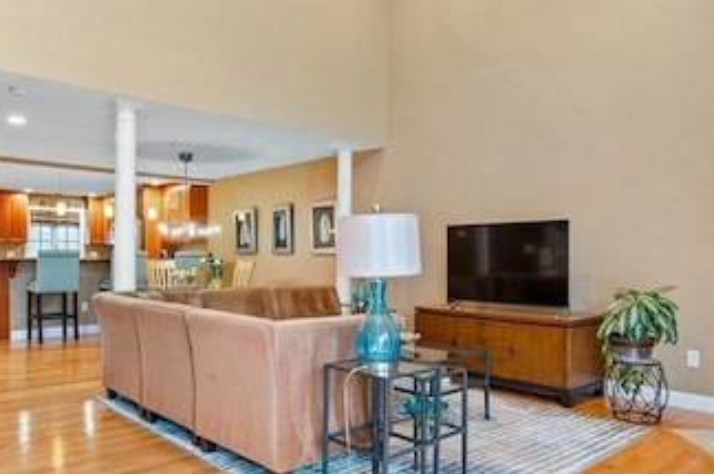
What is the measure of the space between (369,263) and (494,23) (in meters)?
3.92

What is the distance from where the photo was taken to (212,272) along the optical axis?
23.9 feet

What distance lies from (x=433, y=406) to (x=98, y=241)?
36.1 feet

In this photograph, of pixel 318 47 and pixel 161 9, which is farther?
pixel 318 47

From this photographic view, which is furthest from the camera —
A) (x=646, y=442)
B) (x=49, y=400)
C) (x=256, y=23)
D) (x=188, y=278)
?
(x=188, y=278)

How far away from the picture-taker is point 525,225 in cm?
498

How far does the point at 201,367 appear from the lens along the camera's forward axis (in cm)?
325

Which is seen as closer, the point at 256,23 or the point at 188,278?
the point at 256,23

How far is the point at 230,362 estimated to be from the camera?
3003mm

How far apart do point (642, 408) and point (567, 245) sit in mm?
1315

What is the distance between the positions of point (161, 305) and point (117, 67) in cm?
219

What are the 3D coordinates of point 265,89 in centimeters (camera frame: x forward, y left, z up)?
(563, 86, 138)

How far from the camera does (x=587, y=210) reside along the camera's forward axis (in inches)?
191

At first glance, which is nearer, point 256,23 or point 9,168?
point 256,23

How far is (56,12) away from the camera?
14.4 feet

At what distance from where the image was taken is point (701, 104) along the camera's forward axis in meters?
4.29

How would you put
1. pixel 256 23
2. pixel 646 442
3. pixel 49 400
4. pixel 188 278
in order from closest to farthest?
pixel 646 442 < pixel 49 400 < pixel 256 23 < pixel 188 278

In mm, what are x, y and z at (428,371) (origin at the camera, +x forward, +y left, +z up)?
(2663, -323, -611)

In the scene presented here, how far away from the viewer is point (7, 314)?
7496 mm

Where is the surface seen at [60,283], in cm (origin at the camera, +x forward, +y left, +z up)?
(729, 364, -58)

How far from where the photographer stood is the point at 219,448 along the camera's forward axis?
334cm

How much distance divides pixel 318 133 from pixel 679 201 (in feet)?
11.2

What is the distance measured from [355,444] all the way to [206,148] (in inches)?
195
